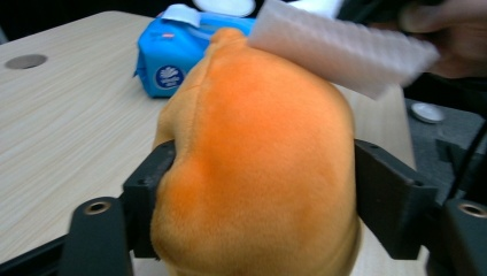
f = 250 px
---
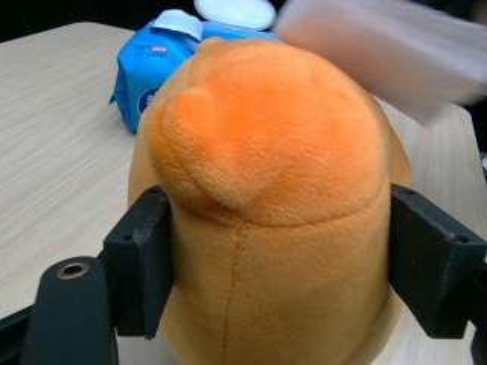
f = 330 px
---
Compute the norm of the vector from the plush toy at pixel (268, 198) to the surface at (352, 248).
22 mm
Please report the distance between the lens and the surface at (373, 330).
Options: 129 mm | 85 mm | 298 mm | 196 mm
85 mm
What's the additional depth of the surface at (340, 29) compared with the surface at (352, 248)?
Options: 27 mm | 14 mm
27 mm
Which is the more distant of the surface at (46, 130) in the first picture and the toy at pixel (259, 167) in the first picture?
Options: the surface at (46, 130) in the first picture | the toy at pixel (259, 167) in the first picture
the surface at (46, 130) in the first picture
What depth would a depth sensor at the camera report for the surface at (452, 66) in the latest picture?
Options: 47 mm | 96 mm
96 mm
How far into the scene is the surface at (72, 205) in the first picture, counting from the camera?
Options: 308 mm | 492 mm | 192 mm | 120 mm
192 mm
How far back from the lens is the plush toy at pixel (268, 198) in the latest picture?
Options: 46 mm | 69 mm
69 mm
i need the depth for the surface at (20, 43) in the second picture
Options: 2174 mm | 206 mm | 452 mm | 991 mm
452 mm
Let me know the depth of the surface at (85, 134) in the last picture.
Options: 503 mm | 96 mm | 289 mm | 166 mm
289 mm
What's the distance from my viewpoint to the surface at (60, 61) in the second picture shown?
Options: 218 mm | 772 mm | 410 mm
410 mm
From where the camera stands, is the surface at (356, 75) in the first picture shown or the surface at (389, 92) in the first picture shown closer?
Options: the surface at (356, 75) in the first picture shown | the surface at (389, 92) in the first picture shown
the surface at (356, 75) in the first picture shown
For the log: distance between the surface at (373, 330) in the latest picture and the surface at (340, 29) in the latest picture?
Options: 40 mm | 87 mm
87 mm
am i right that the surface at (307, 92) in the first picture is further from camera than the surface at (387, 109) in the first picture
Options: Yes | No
No
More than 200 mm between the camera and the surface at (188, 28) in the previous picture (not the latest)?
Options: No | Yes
Yes
